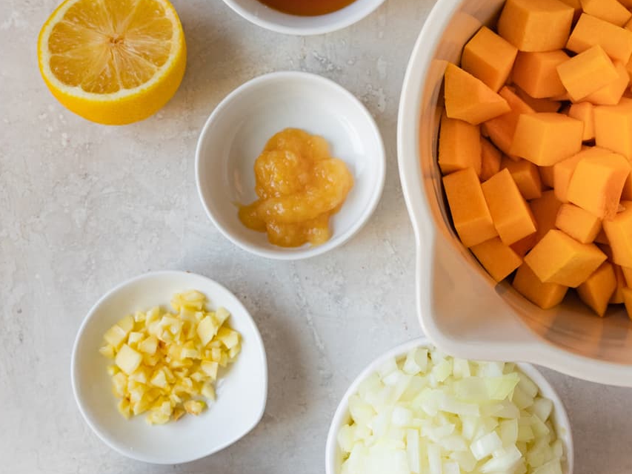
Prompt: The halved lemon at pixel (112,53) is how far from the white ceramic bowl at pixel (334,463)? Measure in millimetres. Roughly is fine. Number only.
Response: 222

